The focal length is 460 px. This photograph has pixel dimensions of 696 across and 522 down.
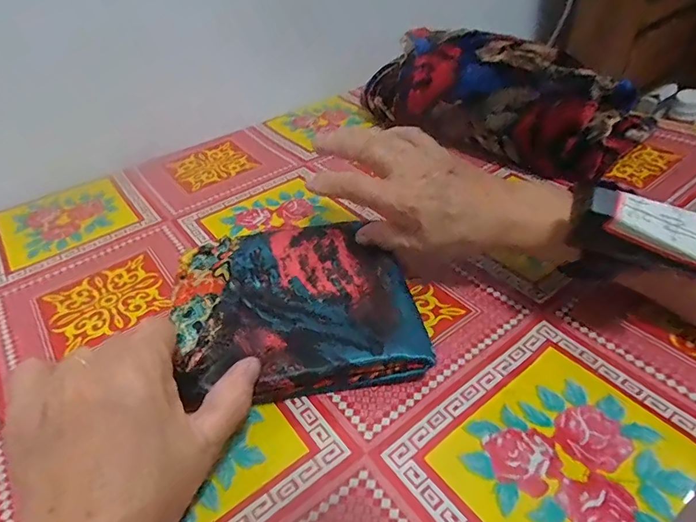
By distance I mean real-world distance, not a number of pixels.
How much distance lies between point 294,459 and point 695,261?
0.779 feet

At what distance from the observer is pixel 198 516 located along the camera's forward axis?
235 mm

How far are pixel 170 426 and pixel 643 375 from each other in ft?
0.886

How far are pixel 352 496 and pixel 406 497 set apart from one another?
28 mm

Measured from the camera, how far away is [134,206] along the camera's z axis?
17.95 inches

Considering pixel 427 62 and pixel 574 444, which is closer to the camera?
pixel 574 444

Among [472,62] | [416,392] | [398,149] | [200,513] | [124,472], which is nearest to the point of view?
[124,472]

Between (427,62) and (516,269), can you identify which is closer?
(516,269)

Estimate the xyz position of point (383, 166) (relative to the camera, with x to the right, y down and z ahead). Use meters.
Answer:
(0.024, -0.066, 0.320)

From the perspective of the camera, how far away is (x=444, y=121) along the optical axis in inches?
18.85

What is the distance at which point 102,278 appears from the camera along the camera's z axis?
37.6 cm

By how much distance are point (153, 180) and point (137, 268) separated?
0.151 m

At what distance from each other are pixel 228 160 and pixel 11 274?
0.240 m

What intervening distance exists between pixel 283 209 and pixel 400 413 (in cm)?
23.5

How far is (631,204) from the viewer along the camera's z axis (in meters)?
0.244

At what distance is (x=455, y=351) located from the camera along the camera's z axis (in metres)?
0.304

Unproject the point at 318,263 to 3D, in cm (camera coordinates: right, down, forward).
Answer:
(-2.3, 0.2, 34.3)

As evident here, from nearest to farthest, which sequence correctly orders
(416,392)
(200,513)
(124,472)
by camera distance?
(124,472), (200,513), (416,392)

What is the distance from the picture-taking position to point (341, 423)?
270 millimetres

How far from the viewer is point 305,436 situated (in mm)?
266

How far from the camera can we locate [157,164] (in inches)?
20.67

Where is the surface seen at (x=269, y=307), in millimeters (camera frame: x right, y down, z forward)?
(-54, 32, 311)

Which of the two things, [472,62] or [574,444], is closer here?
[574,444]
